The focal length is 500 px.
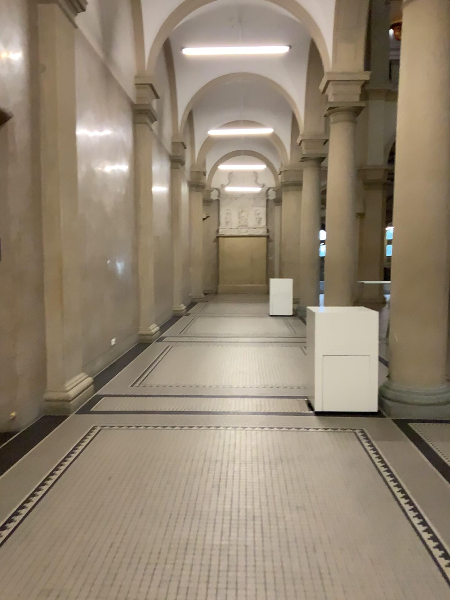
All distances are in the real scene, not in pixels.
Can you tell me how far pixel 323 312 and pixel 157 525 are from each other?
106 inches

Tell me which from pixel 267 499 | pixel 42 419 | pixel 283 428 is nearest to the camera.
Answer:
pixel 267 499

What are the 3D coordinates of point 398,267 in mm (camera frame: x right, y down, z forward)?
(1676, -302, 4840)

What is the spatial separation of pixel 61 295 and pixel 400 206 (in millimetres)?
3409

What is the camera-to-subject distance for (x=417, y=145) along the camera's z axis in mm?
4648

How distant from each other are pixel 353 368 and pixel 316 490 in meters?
1.81

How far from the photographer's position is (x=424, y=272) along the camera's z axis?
474 cm

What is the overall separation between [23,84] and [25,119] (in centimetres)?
29

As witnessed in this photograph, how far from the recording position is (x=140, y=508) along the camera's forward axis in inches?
118

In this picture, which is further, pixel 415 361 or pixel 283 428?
pixel 415 361

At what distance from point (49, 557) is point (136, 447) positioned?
1.45 metres

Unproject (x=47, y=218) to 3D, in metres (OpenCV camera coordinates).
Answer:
(-1.76, -0.79, 4.89)

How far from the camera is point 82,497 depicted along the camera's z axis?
3141 mm

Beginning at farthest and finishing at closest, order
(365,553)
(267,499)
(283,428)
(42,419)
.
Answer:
(42,419)
(283,428)
(267,499)
(365,553)

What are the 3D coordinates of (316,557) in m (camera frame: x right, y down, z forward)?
(0.45, 1.30, 2.50)

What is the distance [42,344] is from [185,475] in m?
2.11

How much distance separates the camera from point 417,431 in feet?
14.0

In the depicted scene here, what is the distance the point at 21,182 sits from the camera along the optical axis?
14.1 feet

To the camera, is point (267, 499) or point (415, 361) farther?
point (415, 361)

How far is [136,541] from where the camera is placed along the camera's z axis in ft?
8.69

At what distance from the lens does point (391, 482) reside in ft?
10.9

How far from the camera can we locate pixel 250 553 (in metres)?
2.54

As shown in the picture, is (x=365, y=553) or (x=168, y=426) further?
(x=168, y=426)
